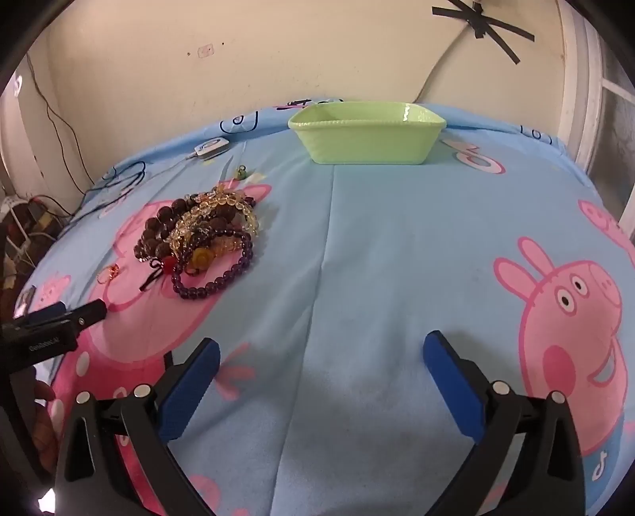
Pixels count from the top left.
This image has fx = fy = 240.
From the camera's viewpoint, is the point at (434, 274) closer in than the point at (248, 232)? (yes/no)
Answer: yes
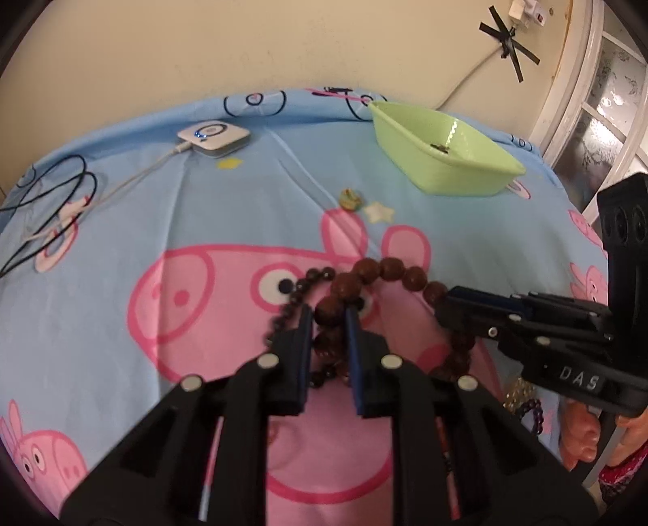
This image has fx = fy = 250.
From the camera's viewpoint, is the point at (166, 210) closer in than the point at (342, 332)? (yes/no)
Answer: no
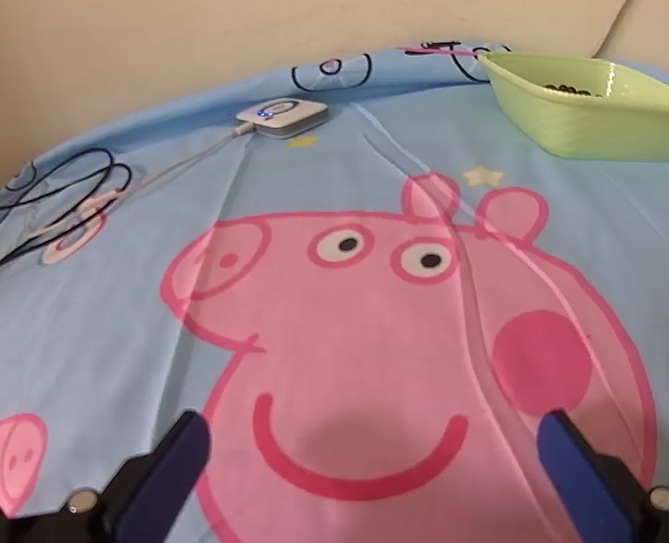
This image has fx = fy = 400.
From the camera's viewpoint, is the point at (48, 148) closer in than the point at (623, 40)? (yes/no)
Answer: no
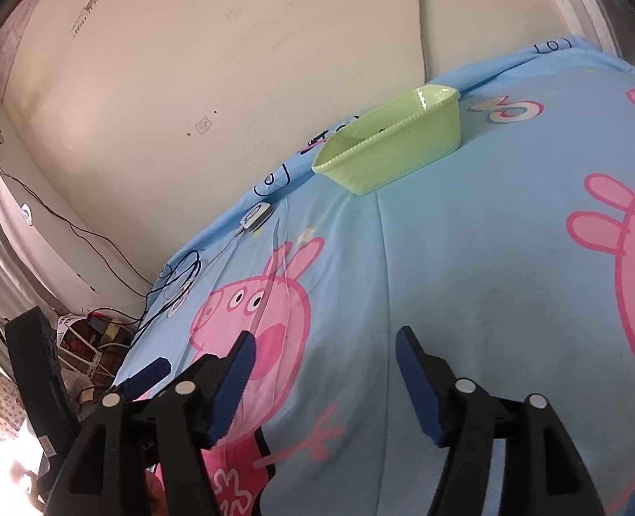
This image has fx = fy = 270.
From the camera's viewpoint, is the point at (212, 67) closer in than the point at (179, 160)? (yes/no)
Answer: yes
